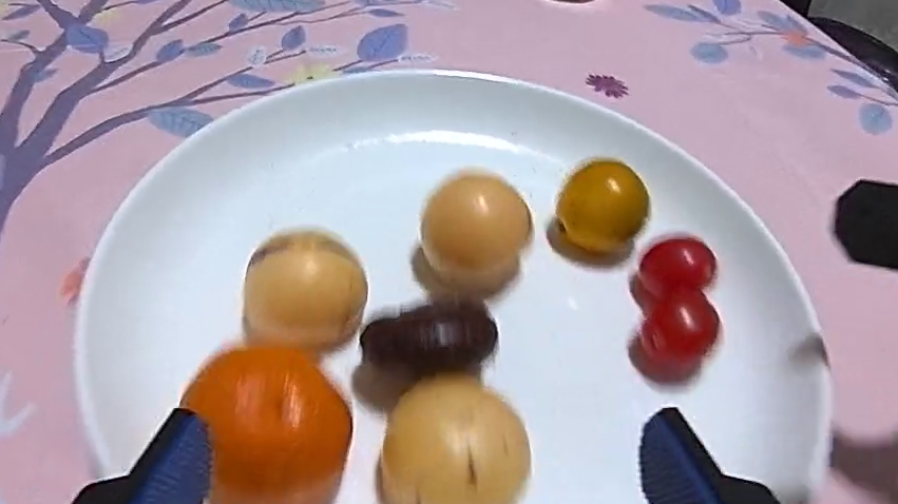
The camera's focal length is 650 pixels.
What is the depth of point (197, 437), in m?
0.111
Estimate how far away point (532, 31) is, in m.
0.420
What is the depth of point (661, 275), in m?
0.227
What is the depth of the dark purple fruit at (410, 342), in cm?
19.6
